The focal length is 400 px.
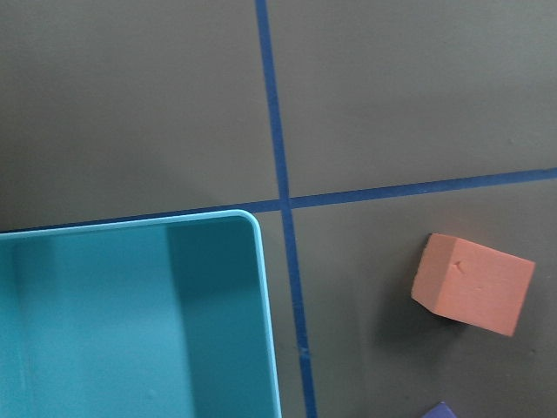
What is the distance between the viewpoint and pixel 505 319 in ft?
0.999

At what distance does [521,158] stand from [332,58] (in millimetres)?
192

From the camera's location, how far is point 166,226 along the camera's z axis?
0.361m

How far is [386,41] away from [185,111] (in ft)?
0.620

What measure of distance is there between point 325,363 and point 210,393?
10.8 centimetres

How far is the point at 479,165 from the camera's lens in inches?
14.23

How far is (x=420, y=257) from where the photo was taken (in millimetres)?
364

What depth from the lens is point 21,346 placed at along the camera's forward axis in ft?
1.183

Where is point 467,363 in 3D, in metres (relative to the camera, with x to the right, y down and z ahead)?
(0.171, 0.138, 0.367)

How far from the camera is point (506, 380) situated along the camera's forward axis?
0.367 metres

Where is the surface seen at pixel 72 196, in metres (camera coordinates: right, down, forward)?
(-0.185, -0.013, 0.363)

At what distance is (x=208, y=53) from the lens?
1.177 feet

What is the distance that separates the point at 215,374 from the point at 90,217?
0.589 ft

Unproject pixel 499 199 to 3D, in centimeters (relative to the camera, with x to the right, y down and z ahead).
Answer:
(19.7, -1.0, 36.2)

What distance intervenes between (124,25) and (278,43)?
5.41 inches

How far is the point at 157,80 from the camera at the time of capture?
359 millimetres

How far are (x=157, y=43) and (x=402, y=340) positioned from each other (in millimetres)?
344

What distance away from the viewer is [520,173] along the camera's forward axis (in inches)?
14.25
